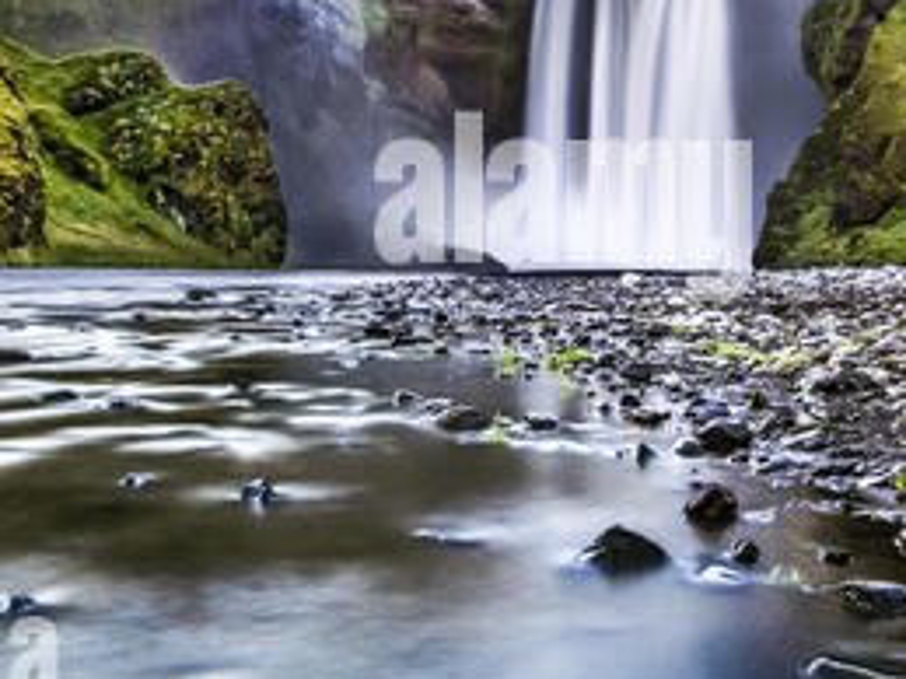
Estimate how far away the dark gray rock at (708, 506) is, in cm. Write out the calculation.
Edges: (683, 508), (739, 508)
Real span: about 29.6 cm
Apparent span = 739 - 683 = 56 px
Focal length: about 900 px
Distance = focal length * real span / apparent span = 900 * 29.6 / 56 = 475.7 cm
